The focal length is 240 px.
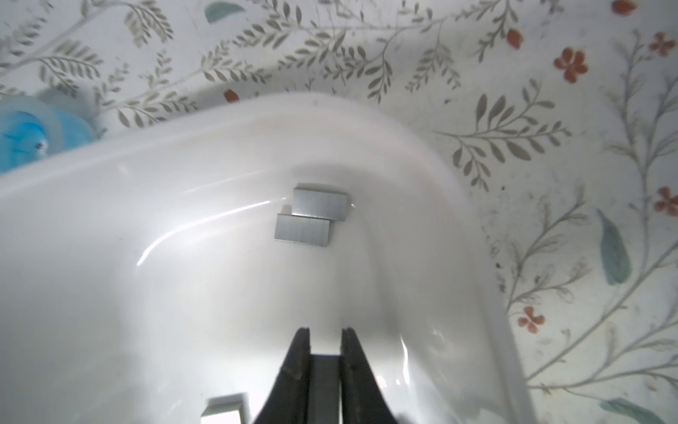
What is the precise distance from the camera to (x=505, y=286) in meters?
0.118

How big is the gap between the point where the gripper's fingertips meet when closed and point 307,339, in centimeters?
1.3

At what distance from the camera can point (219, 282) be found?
4.88 inches

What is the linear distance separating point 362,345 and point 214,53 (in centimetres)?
16.8

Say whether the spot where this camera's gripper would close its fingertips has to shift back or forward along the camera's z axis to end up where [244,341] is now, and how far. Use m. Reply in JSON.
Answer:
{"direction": "forward", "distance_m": 0.027}

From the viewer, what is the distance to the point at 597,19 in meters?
0.125

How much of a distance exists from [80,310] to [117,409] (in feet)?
0.174

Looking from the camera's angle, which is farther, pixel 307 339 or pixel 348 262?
pixel 348 262

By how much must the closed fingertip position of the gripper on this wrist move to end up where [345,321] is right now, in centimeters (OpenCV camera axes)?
(1.0, 0.4, 2.5)

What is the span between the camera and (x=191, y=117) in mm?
133

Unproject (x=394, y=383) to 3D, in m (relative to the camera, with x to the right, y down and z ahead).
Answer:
(0.034, 0.082, 0.117)

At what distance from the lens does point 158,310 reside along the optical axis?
0.416 ft

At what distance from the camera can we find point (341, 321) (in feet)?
0.393

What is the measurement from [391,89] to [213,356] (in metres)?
0.161

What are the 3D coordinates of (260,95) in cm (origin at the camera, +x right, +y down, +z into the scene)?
(-3.7, -5.7, 13.2)

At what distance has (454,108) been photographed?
4.96 inches

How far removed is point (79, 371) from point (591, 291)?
0.267 meters

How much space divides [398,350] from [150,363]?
129mm

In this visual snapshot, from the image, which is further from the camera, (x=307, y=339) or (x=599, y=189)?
(x=599, y=189)

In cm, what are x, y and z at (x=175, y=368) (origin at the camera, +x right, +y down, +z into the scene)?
(-7.9, 8.0, 12.5)

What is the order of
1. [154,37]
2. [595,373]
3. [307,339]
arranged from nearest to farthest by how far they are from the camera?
1. [307,339]
2. [595,373]
3. [154,37]

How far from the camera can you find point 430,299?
0.386ft

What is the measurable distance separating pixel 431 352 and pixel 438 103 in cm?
11.9

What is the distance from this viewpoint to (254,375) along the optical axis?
12.0cm

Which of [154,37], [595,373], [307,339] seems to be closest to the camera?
[307,339]

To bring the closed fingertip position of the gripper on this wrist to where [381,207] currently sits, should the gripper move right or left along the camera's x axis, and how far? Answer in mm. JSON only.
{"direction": "right", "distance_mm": 29}
